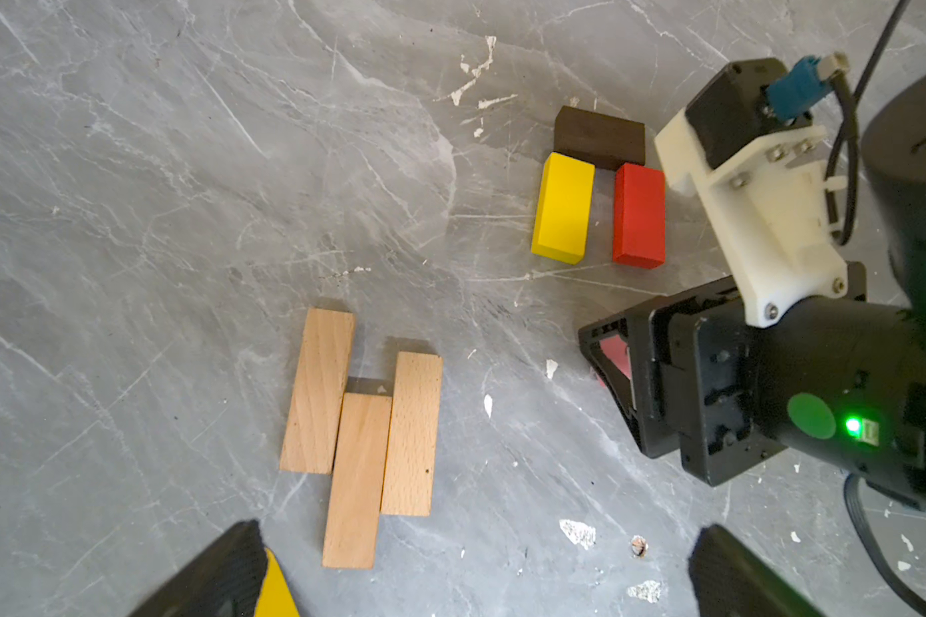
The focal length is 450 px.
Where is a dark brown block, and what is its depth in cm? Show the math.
Location: (597, 138)
Edges: (554, 130), (644, 151)
Apparent size = sqrt((644 - 554)^2 + (151 - 130)^2) = 92 px
Actual size ≈ 6.3 cm
Depth = focal length * actual size / apparent size = 450 * 6.3 / 92 = 30.8 cm
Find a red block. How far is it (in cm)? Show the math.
Location: (642, 182)
Edges: (638, 266), (642, 166)
Apparent size = sqrt((642 - 638)^2 + (266 - 166)^2) = 100 px
Actual size ≈ 6.3 cm
Depth = focal length * actual size / apparent size = 450 * 6.3 / 100 = 28.4 cm
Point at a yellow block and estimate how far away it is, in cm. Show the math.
Location: (562, 221)
Edges: (556, 259), (572, 158)
Apparent size = sqrt((572 - 556)^2 + (259 - 158)^2) = 102 px
Actual size ≈ 6.3 cm
Depth = focal length * actual size / apparent size = 450 * 6.3 / 102 = 27.8 cm
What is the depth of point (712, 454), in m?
0.17
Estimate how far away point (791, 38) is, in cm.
37.3
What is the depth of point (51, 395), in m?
0.21
